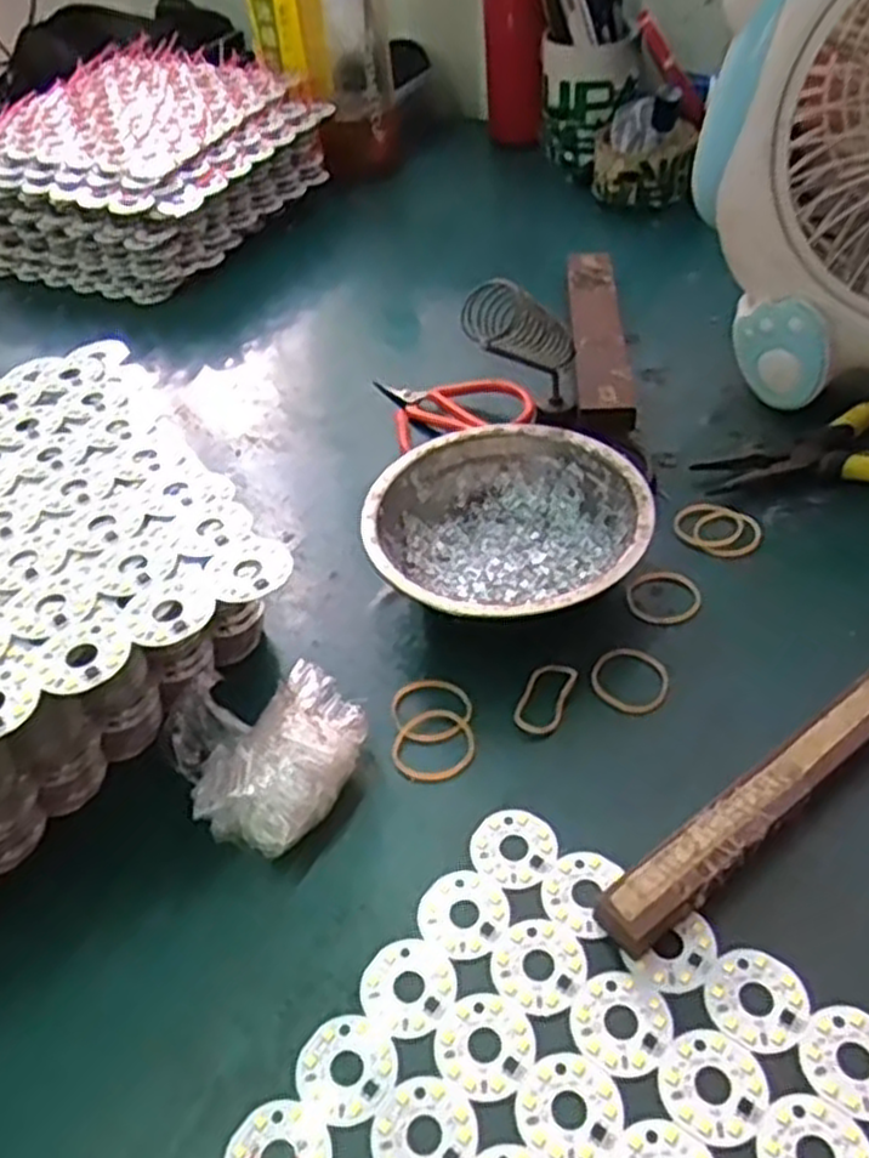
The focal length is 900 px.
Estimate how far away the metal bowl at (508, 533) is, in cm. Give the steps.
Edge pixels: (359, 520), (655, 520)
Actual size ~ 13.8 cm
Size in pixels = 655 - 359 = 296 px
Depth = focal length * actual size / size in pixels = 900 * 13.8 / 296 = 42.0 cm
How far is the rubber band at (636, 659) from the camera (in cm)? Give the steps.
Edge pixels: (589, 681), (669, 681)
Actual size ~ 3.4 cm
Size in pixels = 669 - 589 = 80 px
Depth = focal length * actual size / size in pixels = 900 * 3.4 / 80 = 38.2 cm
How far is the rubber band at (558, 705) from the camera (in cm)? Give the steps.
Edge pixels: (558, 664), (530, 737)
Actual size ~ 3.2 cm
Size in pixels = sqrt((558 - 530)**2 + (737 - 664)**2) = 78 px
Depth = focal length * actual size / size in pixels = 900 * 3.2 / 78 = 36.9 cm
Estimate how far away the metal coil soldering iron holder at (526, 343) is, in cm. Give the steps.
Edge pixels: (460, 316), (566, 409)
Actual size ~ 7.1 cm
Size in pixels = sqrt((566 - 460)**2 + (409 - 316)**2) = 141 px
Depth = focal length * actual size / size in pixels = 900 * 7.1 / 141 = 45.3 cm
